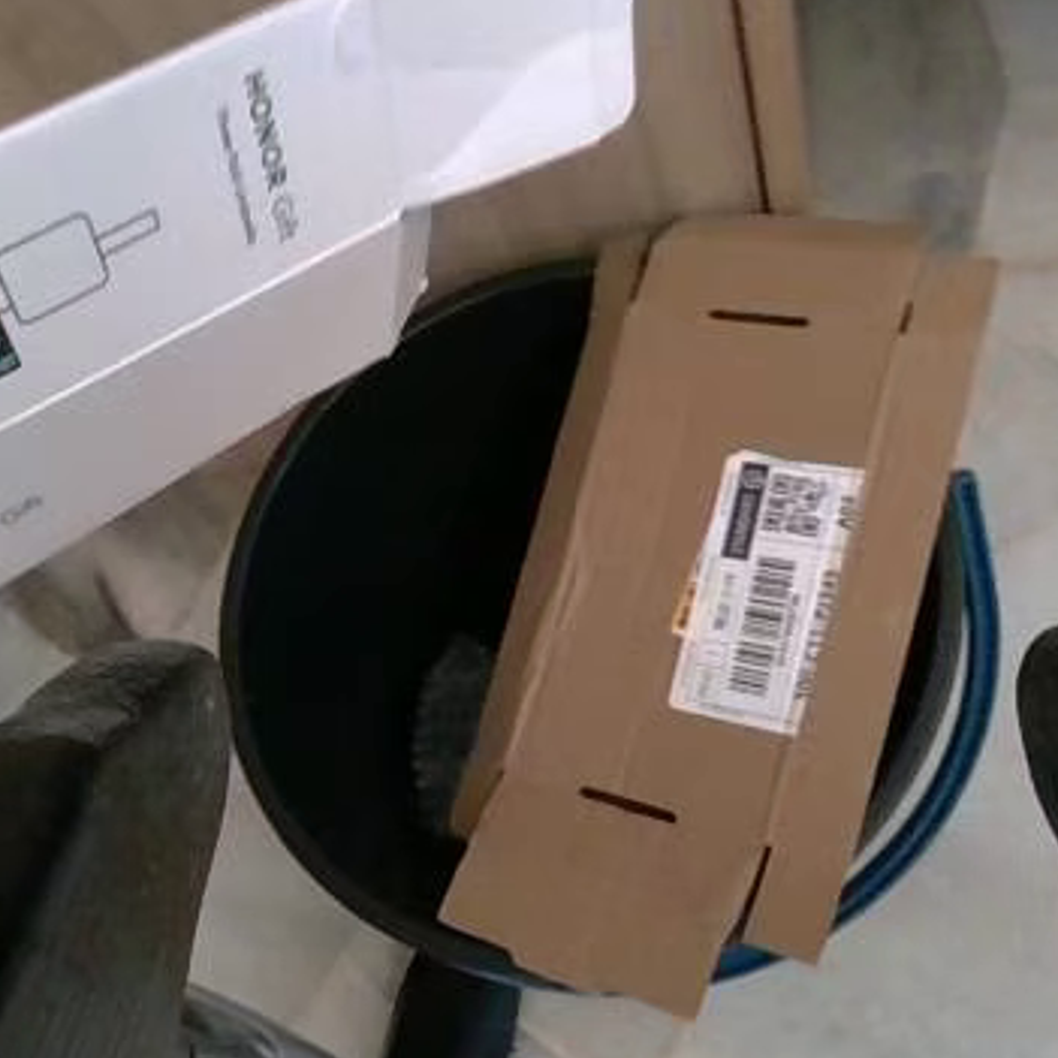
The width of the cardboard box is 0.13 m.
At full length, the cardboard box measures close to 0.27 m.
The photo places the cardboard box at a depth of 0.41 m.
